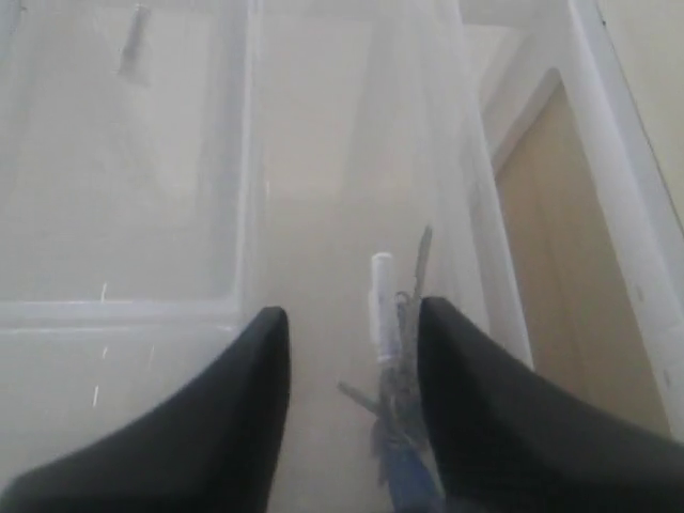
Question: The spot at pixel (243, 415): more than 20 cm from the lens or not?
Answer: Nope

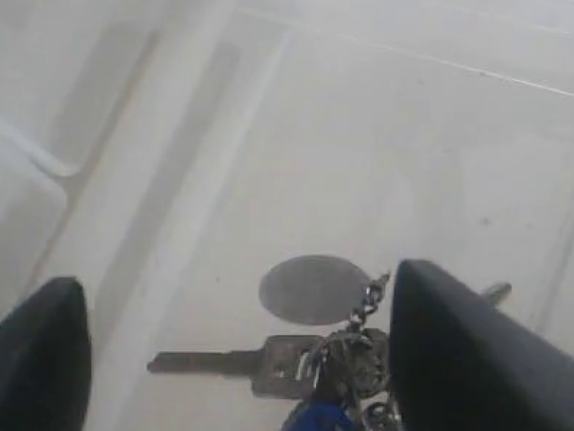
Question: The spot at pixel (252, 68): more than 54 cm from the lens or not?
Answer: Nope

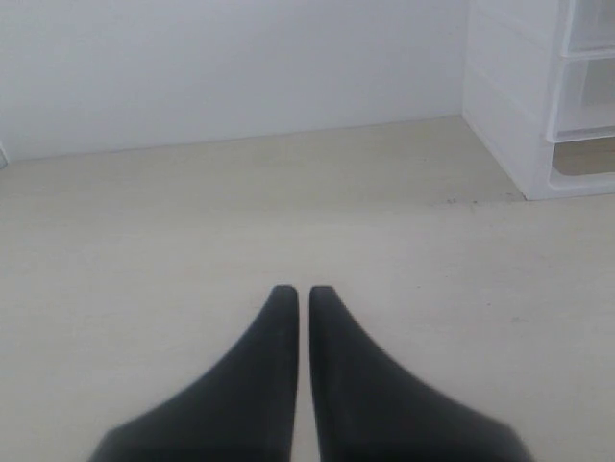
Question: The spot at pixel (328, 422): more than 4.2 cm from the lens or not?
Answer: Yep

